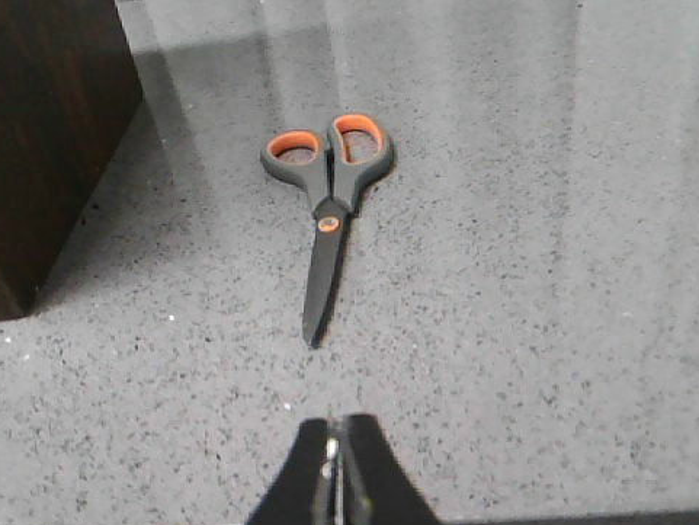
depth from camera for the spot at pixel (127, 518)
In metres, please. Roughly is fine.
About 0.25m.
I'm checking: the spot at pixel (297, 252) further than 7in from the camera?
Yes
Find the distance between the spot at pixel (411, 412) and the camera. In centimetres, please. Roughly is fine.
About 27cm from the camera.
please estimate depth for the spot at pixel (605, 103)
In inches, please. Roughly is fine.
It's about 17in away.
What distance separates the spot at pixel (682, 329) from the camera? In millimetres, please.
Its depth is about 290mm.
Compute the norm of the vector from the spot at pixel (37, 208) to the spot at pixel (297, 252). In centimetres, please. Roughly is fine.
Just about 14cm.
